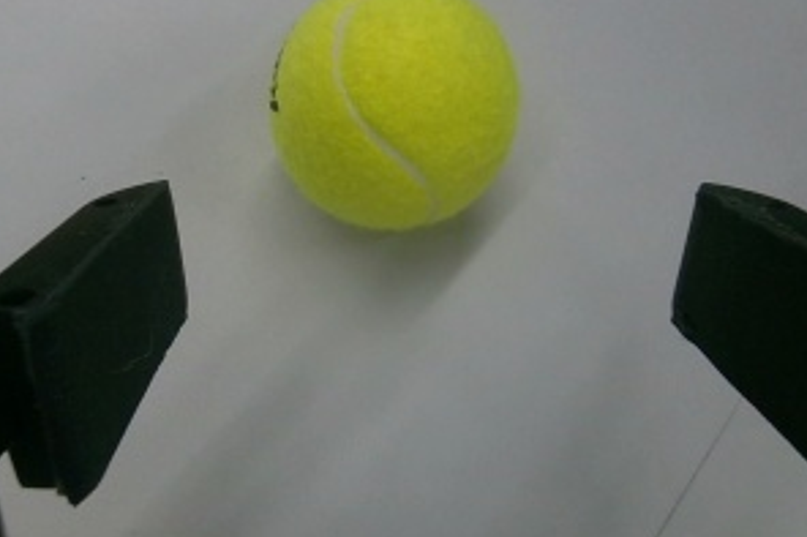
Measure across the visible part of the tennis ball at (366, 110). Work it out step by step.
Actual span ≈ 6.1 cm
Edges: (276, 141), (511, 62)
Apparent span = √((511 − 276)² + (141 − 62)²) = 248 px
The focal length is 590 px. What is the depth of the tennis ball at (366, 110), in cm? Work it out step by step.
Distance from the camera = focal length × actual span / apparent span = 590 × 6.1 / 248 = 14.5 cm
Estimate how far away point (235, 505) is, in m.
0.148
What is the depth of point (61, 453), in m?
0.068
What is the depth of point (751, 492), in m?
0.167
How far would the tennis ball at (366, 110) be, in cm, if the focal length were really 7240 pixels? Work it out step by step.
Distance from the camera = focal length × actual span / apparent span = 7240 × 6.1 / 248 = 178.1 cm
